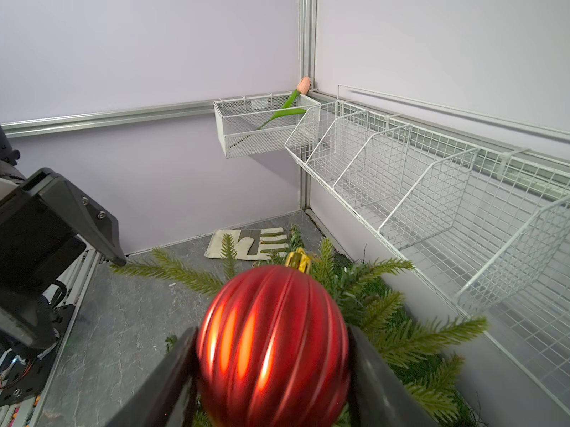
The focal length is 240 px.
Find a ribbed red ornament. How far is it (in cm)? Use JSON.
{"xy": [272, 337], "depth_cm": 6.8}
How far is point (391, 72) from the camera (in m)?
0.446
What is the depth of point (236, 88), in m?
0.691
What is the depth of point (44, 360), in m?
0.504
